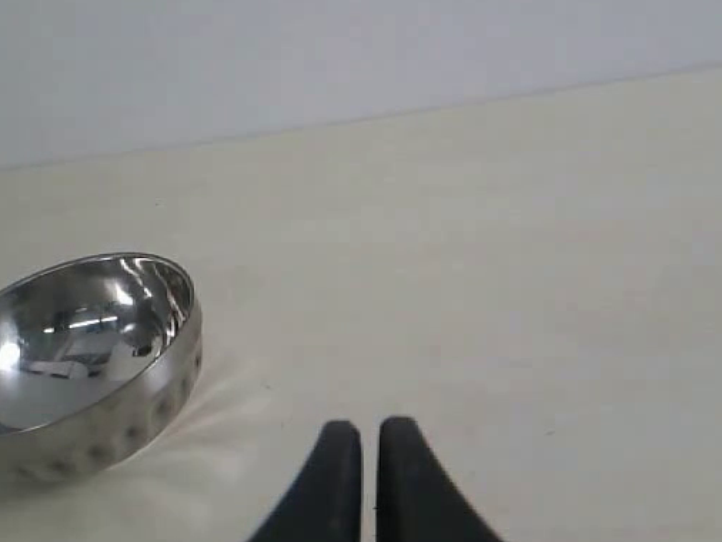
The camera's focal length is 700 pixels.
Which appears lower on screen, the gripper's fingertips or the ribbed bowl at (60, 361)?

the gripper's fingertips

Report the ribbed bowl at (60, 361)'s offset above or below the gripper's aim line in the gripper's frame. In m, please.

0.120 down

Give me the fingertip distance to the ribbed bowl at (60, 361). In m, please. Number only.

0.354

